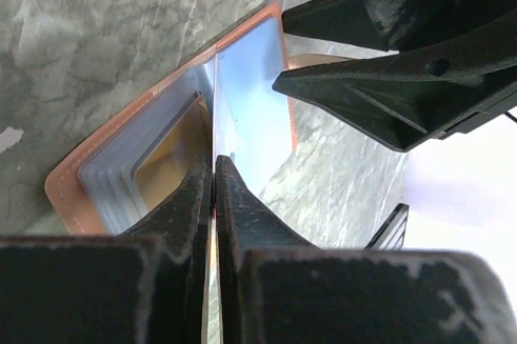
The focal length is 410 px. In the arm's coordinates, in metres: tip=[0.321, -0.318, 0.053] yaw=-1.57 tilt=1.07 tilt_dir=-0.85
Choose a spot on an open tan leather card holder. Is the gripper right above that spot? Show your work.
Open tan leather card holder: at (71, 174)
Going straight down, the gripper lands at: (177, 152)
Gap right in the image ≈ -0.037 m
Gap up in the image ≈ -0.001 m
Image right, in the arm's axes = (cos(yaw), sin(yaw)) = (cos(-1.57), sin(-1.57)) = (0.001, -1.000)
Image up, in the arm's axes = (-sin(yaw), cos(yaw)) = (1.000, 0.001)
Move = gap right * image right + gap up * image up = -0.037 * (0.001, -1.000) + (-0.001) * (1.000, 0.001) = (-0.001, 0.037) m
New position = tip + move = (0.321, -0.318) + (-0.001, 0.037) = (0.320, -0.281) m
Length of the move = sqrt((-0.001)^2 + 0.037^2) = 0.037 m
Lined up (within 0.02 m)? 0.037 >= 0.02, so no
